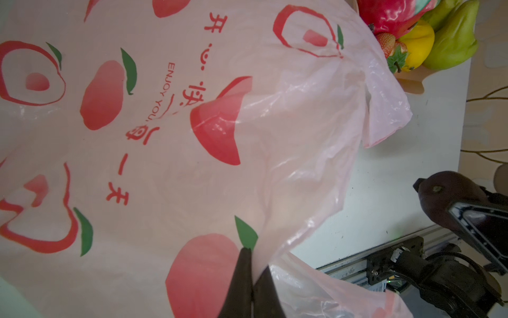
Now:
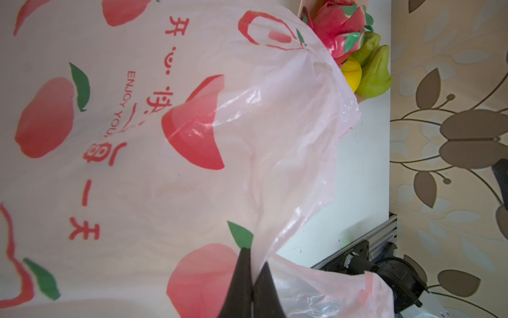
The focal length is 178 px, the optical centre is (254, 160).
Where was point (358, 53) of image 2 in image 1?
[432, 15]
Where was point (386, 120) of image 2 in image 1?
[461, 100]
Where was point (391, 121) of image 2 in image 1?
[468, 101]
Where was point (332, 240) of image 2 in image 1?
[379, 231]
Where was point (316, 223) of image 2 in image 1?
[362, 211]
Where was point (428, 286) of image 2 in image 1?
[502, 298]
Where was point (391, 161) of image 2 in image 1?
[463, 150]
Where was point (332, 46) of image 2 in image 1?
[399, 7]
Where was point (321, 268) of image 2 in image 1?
[364, 257]
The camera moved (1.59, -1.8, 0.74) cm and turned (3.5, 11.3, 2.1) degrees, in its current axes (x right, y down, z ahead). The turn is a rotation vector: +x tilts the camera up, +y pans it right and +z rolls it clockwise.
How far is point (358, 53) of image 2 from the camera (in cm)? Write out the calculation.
In image 1: (432, 15)
Lens distortion: small, but non-square pixels can throw off triangulation
Depth ≈ 34.6 cm
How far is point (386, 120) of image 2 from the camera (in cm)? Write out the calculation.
In image 1: (461, 100)
Lens distortion: small
Corrected for the turn = (461, 100) rotated by (-3.5, -11.3, -2.1) degrees = (389, 115)
Shift in y = 115 − 120 = -5 px, too small to triangulate
Depth ≈ 62.2 cm
